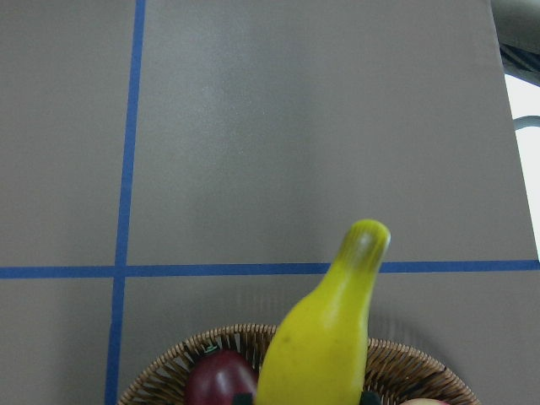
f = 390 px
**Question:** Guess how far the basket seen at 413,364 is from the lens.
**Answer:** 30.8 centimeters

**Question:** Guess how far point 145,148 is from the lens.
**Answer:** 37.6 centimeters

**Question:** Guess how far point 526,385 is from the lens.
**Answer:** 35.5 centimeters

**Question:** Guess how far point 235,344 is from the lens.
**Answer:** 31.3 centimeters

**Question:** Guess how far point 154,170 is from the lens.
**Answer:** 37.1 centimeters

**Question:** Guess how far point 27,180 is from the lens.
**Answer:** 35.8 centimeters

